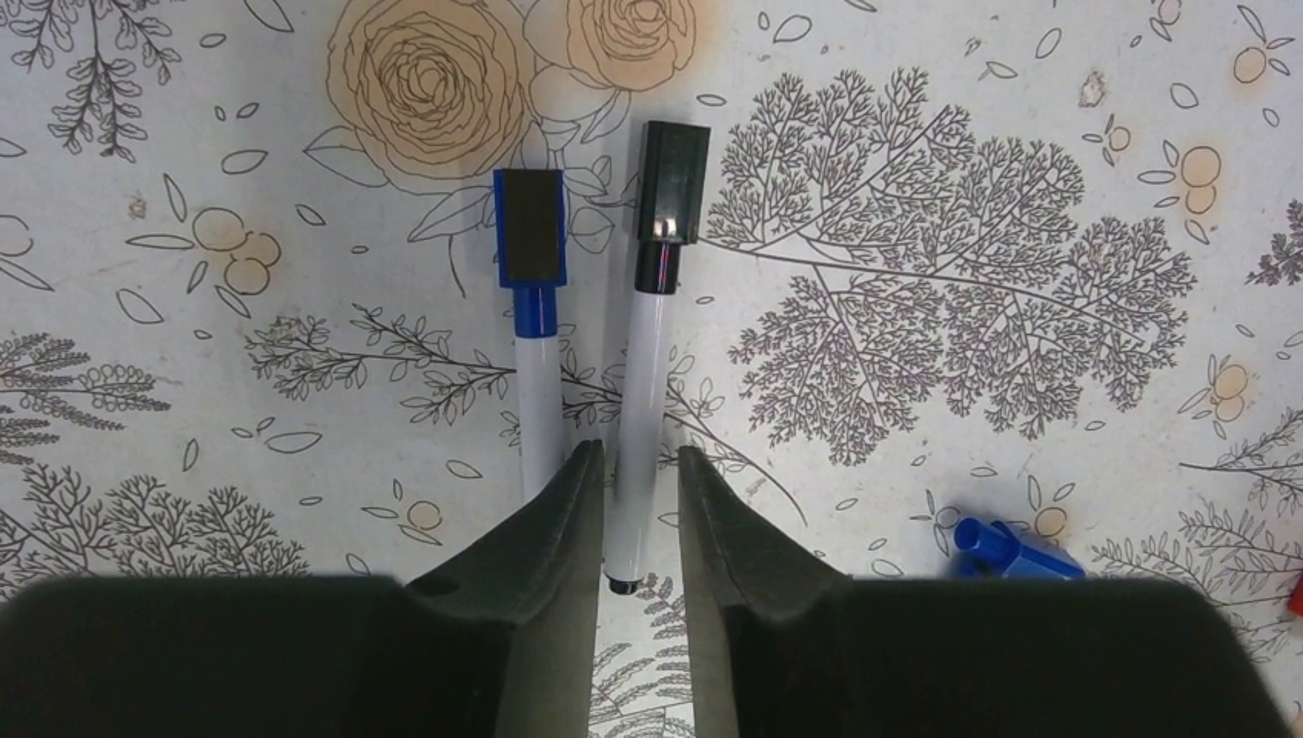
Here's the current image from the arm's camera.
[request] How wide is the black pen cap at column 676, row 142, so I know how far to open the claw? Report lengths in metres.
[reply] approximately 0.012 metres
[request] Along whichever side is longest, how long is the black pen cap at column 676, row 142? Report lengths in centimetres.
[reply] approximately 2.3 centimetres
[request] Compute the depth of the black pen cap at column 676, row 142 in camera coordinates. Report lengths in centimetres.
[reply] approximately 12.8 centimetres
